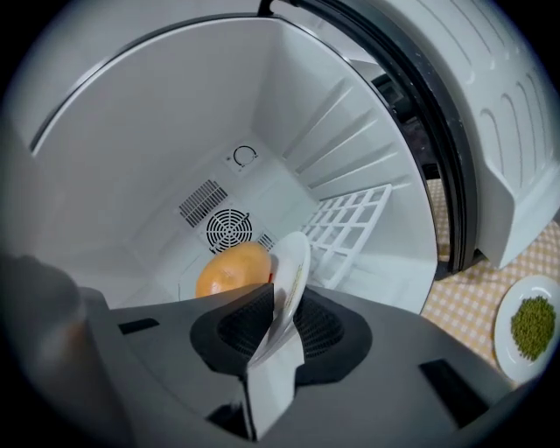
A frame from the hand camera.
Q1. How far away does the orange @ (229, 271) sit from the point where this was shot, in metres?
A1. about 0.109 m

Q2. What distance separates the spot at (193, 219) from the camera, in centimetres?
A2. about 21.1 cm

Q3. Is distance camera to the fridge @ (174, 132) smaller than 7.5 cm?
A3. no

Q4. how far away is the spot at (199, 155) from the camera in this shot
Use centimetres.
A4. about 18.8 cm

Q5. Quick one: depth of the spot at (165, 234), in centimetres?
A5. about 19.3 cm

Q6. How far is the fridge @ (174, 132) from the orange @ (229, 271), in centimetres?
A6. about 16.9 cm

